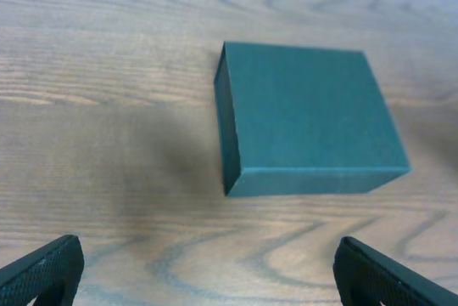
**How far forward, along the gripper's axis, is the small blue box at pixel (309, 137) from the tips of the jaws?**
About 21.1 centimeters.

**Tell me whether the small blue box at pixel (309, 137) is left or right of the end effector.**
Right.

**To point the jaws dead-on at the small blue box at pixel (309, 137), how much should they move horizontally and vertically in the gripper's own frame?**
11.4 centimeters to the right; 4.6 centimeters down.

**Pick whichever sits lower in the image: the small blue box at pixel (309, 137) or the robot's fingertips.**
The robot's fingertips.

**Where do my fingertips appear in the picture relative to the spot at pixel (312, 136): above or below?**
Below.

